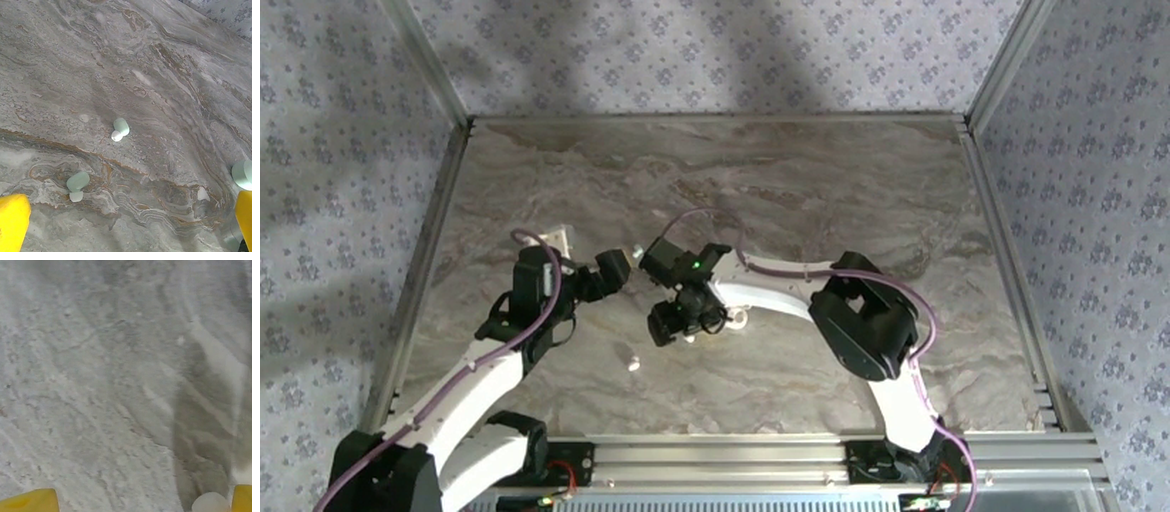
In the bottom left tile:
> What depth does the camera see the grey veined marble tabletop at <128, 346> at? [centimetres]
The depth is 9.3 cm.
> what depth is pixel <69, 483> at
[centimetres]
Looks like 11.5 cm.
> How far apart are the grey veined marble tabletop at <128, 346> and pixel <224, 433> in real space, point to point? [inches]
Estimated: 1.6 in.
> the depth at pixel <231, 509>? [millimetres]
It's about 93 mm away.
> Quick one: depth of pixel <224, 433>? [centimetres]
Its depth is about 9.1 cm.
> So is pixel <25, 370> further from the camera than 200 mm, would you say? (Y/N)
N.
